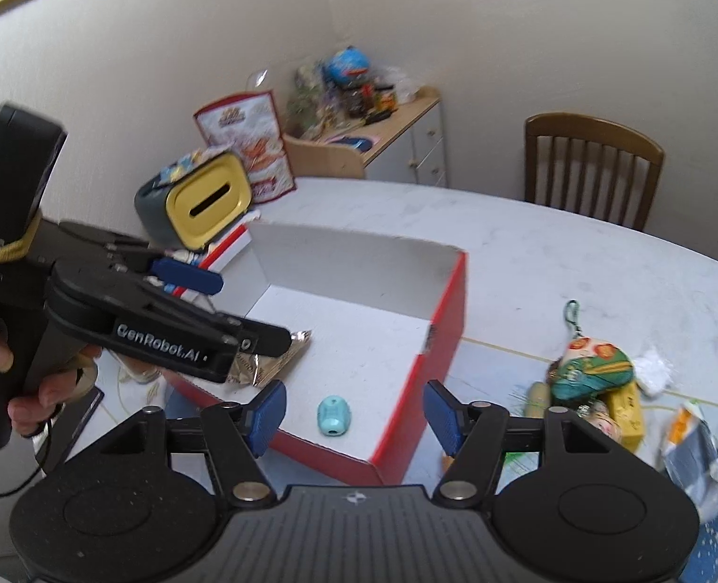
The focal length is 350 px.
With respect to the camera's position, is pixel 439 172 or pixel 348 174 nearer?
pixel 348 174

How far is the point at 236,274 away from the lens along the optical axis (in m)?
0.430

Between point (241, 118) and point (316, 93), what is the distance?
40.0cm

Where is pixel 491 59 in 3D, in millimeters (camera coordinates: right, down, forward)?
(409, -727, 866)

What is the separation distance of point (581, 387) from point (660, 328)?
0.197m

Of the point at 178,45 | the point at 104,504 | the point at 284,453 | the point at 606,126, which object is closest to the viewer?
the point at 104,504

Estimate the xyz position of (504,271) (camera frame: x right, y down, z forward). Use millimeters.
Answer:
(192, -27, 437)

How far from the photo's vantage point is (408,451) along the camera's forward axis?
26.4 centimetres

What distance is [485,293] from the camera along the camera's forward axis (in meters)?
0.415

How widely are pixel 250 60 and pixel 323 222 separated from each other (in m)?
0.548

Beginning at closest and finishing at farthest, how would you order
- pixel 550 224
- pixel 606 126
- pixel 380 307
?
pixel 380 307 → pixel 550 224 → pixel 606 126

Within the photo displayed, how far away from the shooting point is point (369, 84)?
93.1cm

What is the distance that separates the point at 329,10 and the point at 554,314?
119.1 centimetres

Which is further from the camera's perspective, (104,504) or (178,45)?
(178,45)

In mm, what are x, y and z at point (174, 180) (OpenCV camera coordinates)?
(-299, -184, 498)

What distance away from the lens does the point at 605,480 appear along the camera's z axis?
1.96 inches

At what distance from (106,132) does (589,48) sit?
123.3 cm

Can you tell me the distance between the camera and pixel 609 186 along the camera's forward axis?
34.04 inches

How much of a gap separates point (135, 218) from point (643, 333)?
34.03 inches

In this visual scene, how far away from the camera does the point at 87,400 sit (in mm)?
381

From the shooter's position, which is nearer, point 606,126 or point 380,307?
point 380,307

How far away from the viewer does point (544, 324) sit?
365 mm

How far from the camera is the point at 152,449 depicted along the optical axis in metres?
0.061
